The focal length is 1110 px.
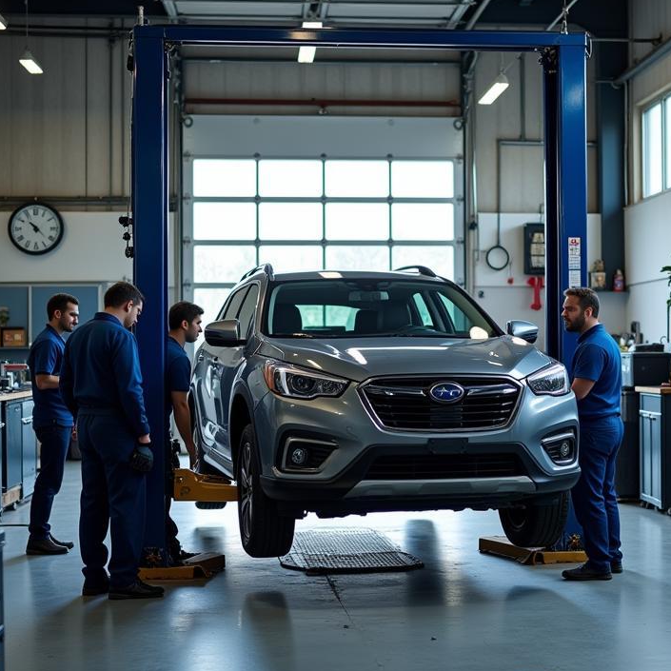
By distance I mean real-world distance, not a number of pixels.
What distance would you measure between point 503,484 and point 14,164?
1335 centimetres

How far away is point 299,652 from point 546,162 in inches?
153

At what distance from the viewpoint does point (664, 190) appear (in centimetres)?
1538

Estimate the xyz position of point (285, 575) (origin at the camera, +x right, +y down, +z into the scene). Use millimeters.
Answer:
(-309, 1466, 6776)

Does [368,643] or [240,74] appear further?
[240,74]

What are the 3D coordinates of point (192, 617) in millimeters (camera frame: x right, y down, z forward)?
(-729, 1439, 5675)

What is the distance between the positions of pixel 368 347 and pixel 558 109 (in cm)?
247

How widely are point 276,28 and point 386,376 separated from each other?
257 cm

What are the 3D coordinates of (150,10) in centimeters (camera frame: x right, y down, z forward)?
(-266, -469, 1655)

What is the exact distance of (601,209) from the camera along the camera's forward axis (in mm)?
17218

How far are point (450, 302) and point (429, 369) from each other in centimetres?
135

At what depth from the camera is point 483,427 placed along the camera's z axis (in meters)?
5.66

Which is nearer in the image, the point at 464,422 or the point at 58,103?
the point at 464,422

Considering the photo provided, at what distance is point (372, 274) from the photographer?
6.98 m

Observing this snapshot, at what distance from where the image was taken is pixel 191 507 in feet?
33.9

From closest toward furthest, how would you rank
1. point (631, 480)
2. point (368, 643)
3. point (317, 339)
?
point (368, 643) < point (317, 339) < point (631, 480)

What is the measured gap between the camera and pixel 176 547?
713 centimetres

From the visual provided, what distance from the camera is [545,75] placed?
7468mm

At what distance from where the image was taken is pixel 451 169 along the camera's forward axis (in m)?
17.6

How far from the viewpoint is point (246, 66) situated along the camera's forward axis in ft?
57.9

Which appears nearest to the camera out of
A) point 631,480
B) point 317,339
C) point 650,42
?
point 317,339

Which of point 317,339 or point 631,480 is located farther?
point 631,480

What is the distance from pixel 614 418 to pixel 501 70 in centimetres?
1047
